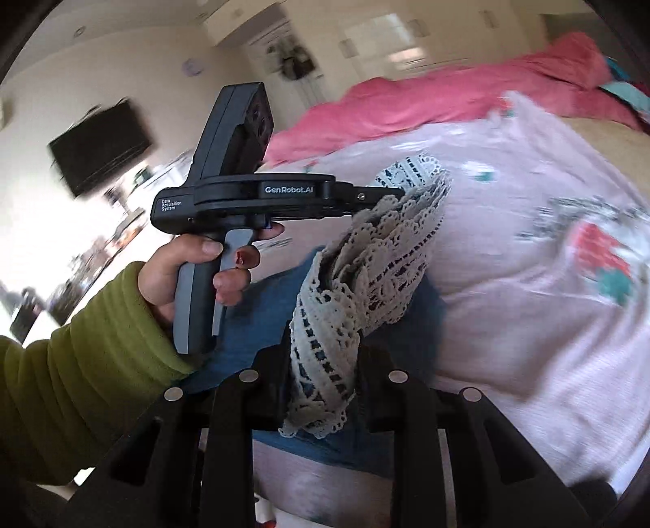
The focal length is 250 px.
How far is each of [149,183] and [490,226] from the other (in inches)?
68.30

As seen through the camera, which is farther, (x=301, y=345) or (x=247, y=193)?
(x=247, y=193)

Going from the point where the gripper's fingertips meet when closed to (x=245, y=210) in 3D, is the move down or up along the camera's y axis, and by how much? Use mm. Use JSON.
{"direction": "up", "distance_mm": 71}

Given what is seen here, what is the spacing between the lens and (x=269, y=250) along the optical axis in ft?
1.445

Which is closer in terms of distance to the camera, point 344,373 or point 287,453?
point 344,373

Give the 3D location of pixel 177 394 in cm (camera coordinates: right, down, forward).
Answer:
(-4.8, 4.2, 6.4)

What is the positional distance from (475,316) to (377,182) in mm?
142

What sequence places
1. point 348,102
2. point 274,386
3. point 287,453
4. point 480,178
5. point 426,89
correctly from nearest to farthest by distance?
point 274,386 < point 287,453 < point 480,178 < point 426,89 < point 348,102

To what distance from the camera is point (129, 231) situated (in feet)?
3.840

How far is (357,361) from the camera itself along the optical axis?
0.090 meters

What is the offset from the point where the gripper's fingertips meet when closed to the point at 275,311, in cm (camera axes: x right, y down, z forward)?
(-5.6, 1.5, 15.1)

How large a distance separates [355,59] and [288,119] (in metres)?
1.541

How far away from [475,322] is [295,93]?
3.696 metres

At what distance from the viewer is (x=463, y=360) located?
0.512ft

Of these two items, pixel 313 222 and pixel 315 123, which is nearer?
pixel 313 222

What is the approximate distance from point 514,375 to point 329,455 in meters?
0.145

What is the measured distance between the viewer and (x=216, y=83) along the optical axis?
2037 mm

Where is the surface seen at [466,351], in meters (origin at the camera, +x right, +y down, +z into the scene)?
(0.110, 0.064, 0.160)

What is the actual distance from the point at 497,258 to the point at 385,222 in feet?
0.573

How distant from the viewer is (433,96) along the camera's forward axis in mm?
611

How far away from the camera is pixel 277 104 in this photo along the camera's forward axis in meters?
3.037

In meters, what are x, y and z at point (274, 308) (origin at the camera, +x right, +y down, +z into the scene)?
(-0.056, 0.048, 0.284)

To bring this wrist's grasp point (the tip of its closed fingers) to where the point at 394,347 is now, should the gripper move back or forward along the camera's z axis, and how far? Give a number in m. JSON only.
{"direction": "forward", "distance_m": 0.059}

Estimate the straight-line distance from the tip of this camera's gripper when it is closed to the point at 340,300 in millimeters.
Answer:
41

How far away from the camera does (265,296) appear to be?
1.005ft

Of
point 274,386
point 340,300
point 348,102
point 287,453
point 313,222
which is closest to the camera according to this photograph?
point 274,386

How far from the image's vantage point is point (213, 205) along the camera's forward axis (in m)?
0.135
